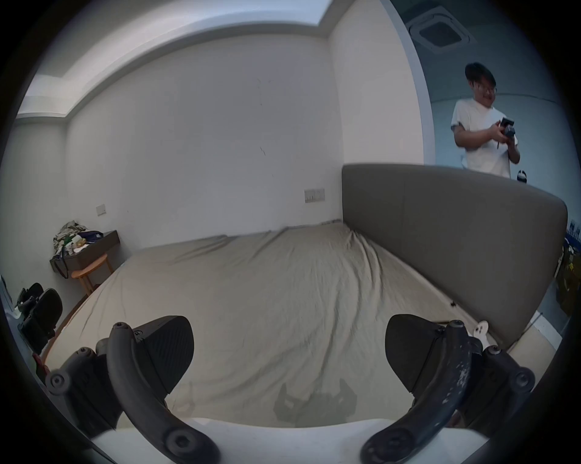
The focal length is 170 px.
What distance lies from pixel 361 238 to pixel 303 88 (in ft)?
4.243

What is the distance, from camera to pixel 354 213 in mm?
1265

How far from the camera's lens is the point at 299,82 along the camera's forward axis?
3.541ft

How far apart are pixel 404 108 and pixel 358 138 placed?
0.499 meters

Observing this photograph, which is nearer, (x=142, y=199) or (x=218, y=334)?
(x=218, y=334)

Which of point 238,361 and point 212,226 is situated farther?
point 212,226

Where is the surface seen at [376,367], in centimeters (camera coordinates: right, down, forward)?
(23.8, 37.6, 34.1)

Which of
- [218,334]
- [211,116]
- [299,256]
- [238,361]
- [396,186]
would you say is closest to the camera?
[238,361]

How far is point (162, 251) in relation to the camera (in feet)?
3.886

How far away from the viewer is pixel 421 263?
651mm

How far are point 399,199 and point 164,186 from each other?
1.682 m

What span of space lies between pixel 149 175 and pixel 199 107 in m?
0.709

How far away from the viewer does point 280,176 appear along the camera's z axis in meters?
1.334

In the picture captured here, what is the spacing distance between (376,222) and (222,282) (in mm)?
950

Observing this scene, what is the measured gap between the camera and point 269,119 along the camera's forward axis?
1164 millimetres

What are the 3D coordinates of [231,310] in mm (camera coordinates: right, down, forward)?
(-235, 312, 620)

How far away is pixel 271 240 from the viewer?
1.250 meters

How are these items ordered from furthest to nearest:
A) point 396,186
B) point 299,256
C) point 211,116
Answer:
point 211,116
point 299,256
point 396,186

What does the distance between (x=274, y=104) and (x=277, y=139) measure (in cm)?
30.4

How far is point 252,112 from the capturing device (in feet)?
3.683

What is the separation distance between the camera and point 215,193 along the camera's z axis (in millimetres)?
1283

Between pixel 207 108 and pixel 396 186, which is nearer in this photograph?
pixel 396 186

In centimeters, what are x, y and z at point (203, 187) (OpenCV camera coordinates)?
(-69.7, -36.0, 124.9)
